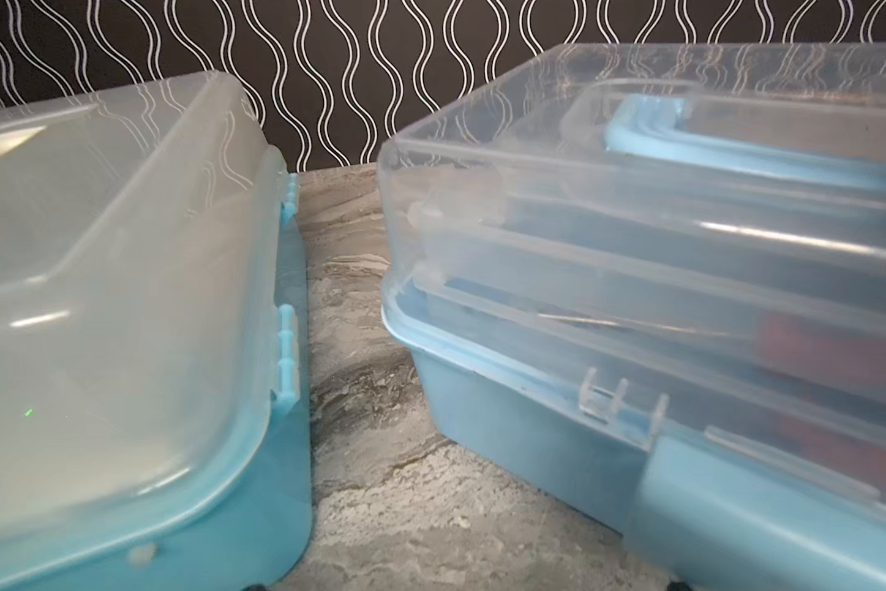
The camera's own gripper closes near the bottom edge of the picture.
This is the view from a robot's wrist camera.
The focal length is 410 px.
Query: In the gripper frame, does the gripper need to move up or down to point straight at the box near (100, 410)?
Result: up
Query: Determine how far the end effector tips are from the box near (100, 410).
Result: 3.6in
